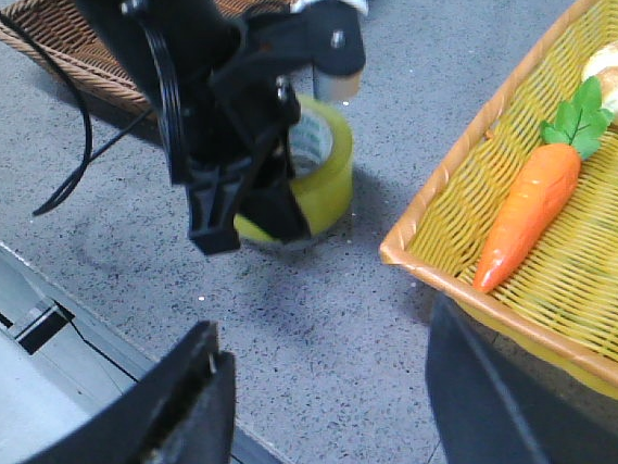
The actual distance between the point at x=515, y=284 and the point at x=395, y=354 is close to 9 cm.
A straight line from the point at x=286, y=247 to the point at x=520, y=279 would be 16 cm long.
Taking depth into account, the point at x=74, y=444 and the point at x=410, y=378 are 28 cm apart.
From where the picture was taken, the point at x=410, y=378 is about 33 cm away.
